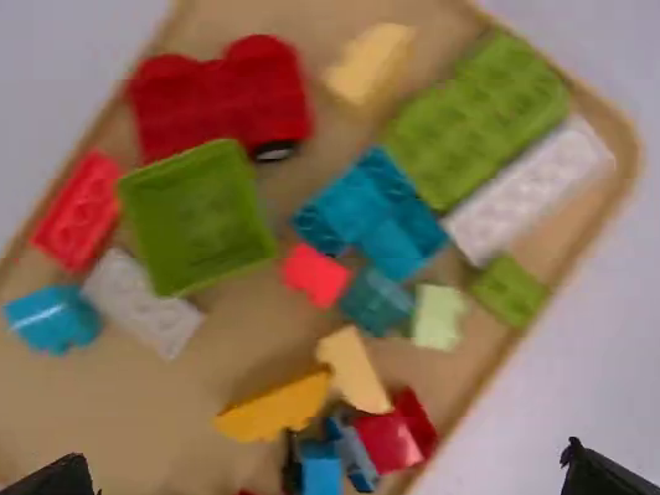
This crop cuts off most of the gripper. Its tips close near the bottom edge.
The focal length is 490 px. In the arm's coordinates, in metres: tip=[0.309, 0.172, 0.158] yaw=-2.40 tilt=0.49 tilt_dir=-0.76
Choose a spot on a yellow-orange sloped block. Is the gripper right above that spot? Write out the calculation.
Yellow-orange sloped block: at (276, 408)
Going straight down, the gripper lands at: (339, 379)
Gap right in the picture ≈ -0.033 m
Gap up in the picture ≈ -0.015 m
Picture right, in the arm's axes = (cos(yaw), sin(yaw)) = (cos(-2.40), sin(-2.40)) = (-0.737, -0.675)
Picture up, in the arm's axes = (-sin(yaw), cos(yaw)) = (0.675, -0.737)
Move = gap right * picture right + gap up * picture up = -0.033 * (-0.737, -0.675) + (-0.015) * (0.675, -0.737) = (0.014, 0.033) m
Goal = tip + move = (0.309, 0.172) + (0.014, 0.033) = (0.323, 0.205) m
Length of the move = sqrt(0.014^2 + 0.033^2) = 0.036 m
Lined up (within 0.02 m)? 0.036 >= 0.02, so no
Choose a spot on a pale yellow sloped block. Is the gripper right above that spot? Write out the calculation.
Pale yellow sloped block: at (352, 370)
Going straight down, the gripper lands at: (339, 379)
Gap right in the picture ≈ 0.007 m
Gap up in the picture ≈ 0.005 m
Picture right, in the arm's axes = (cos(yaw), sin(yaw)) = (cos(-2.40), sin(-2.40)) = (-0.737, -0.675)
Picture up, in the arm's axes = (-sin(yaw), cos(yaw)) = (0.675, -0.737)
Move = gap right * picture right + gap up * picture up = 0.007 * (-0.737, -0.675) + 0.005 * (0.675, -0.737) = (-0.002, -0.008) m
Goal = tip + move = (0.309, 0.172) + (-0.002, -0.008) = (0.307, 0.164) m
Length of the move = sqrt((-0.002)^2 + (-0.008)^2) = 0.008 m
Lined up (within 0.02 m)? 0.008 < 0.02, so yes
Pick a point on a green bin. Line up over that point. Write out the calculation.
Green bin: at (195, 217)
Going straight down, the gripper lands at: (339, 379)
Gap right in the picture ≈ -0.072 m
Gap up in the picture ≈ 0.082 m
Picture right, in the arm's axes = (cos(yaw), sin(yaw)) = (cos(-2.40), sin(-2.40)) = (-0.737, -0.675)
Picture up, in the arm's axes = (-sin(yaw), cos(yaw)) = (0.675, -0.737)
Move = gap right * picture right + gap up * picture up = -0.072 * (-0.737, -0.675) + 0.082 * (0.675, -0.737) = (0.108, -0.012) m
Goal = tip + move = (0.309, 0.172) + (0.108, -0.012) = (0.417, 0.160) m
Length of the move = sqrt(0.108^2 + (-0.012)^2) = 0.109 m
Lined up to begin with (within 0.02 m)? 0.109 >= 0.02, so no
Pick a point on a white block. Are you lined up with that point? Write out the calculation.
White block: at (530, 186)
Going straight down, the gripper lands at: (339, 379)
Gap right in the picture ≈ 0.102 m
Gap up in the picture ≈ 0.101 m
Picture right, in the arm's axes = (cos(yaw), sin(yaw)) = (cos(-2.40), sin(-2.40)) = (-0.737, -0.675)
Picture up, in the arm's axes = (-sin(yaw), cos(yaw)) = (0.675, -0.737)
Move = gap right * picture right + gap up * picture up = 0.102 * (-0.737, -0.675) + 0.101 * (0.675, -0.737) = (-0.007, -0.143) m
Goal = tip + move = (0.309, 0.172) + (-0.007, -0.143) = (0.302, 0.029) m
Length of the move = sqrt((-0.007)^2 + (-0.143)^2) = 0.143 m
Lined up (within 0.02 m)? 0.143 >= 0.02, so no
